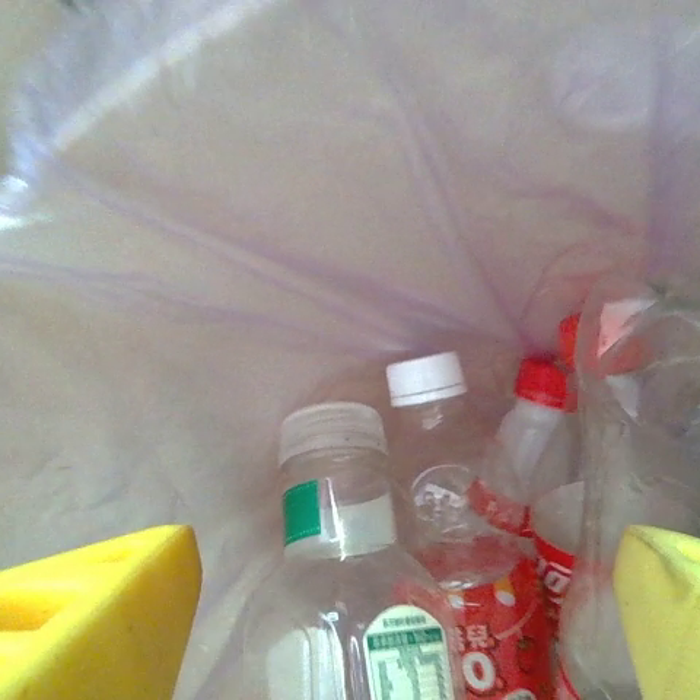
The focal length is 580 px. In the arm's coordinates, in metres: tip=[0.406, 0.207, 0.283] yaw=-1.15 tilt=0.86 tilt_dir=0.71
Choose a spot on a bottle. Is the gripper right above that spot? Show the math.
Bottle: at (349, 620)
Where the gripper would land: (522, 555)
Gap right in the image: about -0.042 m
Gap up in the image: about -0.017 m
Image right, in the arm's axes = (cos(yaw), sin(yaw)) = (cos(-1.15), sin(-1.15)) = (0.408, -0.913)
Image up, in the arm's axes = (-sin(yaw), cos(yaw)) = (0.913, 0.408)
Move = gap right * image right + gap up * image up = -0.042 * (0.408, -0.913) + (-0.017) * (0.913, 0.408) = (-0.033, 0.031) m
Goal = tip + move = (0.406, 0.207) + (-0.033, 0.031) = (0.373, 0.238) m
Distance to move = sqrt((-0.033)^2 + 0.031^2) = 0.045 m
Lined up (within 0.02 m)? 0.045 >= 0.02, so no
